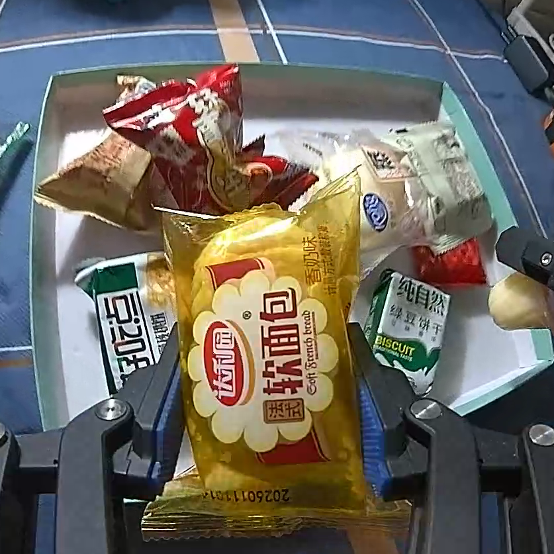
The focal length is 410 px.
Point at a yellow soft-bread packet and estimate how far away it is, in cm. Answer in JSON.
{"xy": [266, 281], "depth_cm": 9.4}
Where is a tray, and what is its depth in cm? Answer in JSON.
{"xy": [487, 361], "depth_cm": 22.9}
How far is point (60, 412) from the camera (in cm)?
16.1
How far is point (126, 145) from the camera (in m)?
0.185
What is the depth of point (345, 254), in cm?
11.0
